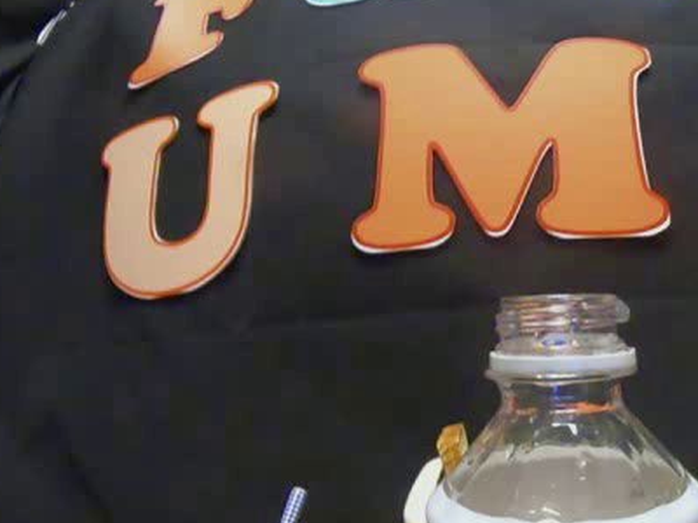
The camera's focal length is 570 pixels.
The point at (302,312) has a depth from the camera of 64.8 centimeters.
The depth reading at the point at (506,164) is 62.6 centimeters.
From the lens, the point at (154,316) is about 71.2 centimeters away.
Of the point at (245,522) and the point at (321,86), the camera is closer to the point at (245,522).
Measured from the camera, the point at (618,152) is 59.9 centimeters away.
